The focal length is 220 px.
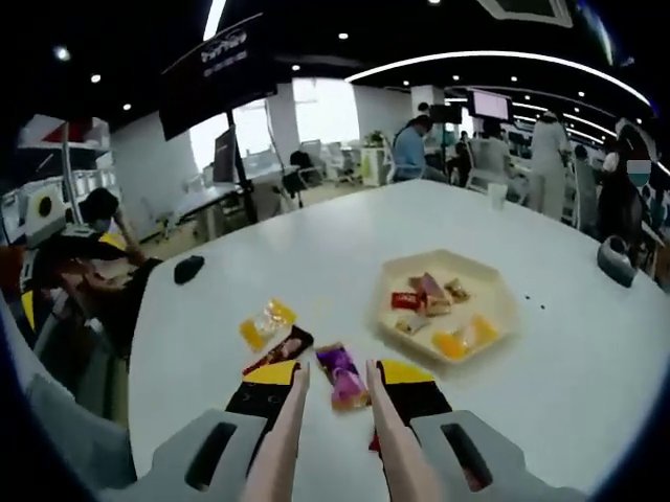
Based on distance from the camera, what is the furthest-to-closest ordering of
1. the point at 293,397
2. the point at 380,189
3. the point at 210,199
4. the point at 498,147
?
the point at 498,147 > the point at 380,189 > the point at 210,199 > the point at 293,397

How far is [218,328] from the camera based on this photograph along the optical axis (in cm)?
29.0

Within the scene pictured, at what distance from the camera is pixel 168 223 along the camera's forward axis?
3.213m

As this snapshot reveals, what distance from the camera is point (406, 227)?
0.522 meters

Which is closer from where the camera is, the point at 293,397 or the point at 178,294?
the point at 293,397

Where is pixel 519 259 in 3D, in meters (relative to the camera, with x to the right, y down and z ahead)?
(0.379, 0.004, 0.349)

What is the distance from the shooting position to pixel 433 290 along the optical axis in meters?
0.288

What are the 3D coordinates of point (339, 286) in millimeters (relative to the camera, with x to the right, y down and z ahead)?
(1, 45, 357)

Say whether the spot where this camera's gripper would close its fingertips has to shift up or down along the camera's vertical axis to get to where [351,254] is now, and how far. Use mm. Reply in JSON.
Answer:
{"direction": "up", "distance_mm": 62}

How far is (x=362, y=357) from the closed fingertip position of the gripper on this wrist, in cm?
12.5

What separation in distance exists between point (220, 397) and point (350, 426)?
14.9 centimetres

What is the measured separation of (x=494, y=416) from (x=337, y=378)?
0.174m

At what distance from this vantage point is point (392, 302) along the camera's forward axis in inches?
11.19

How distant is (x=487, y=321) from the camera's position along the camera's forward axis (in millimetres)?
228

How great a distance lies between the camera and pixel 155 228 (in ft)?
10.342

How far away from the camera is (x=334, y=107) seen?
4418mm

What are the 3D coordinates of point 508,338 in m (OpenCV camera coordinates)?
(0.221, 0.105, 0.212)

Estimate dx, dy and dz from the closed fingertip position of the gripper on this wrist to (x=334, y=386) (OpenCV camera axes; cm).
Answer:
(-1.6, 8.0, 7.8)

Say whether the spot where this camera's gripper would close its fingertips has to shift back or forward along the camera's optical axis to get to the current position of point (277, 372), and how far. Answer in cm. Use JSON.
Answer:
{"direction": "back", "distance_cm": 4.2}

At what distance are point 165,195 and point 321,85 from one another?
4176mm

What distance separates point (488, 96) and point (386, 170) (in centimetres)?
221.9

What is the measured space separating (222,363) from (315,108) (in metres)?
5.396

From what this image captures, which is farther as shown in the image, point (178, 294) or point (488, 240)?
point (488, 240)

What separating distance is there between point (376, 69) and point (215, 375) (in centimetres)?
562.0

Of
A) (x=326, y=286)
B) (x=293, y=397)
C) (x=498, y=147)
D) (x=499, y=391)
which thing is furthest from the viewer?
(x=498, y=147)

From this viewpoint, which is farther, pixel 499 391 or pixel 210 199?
pixel 210 199

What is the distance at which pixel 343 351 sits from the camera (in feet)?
0.745
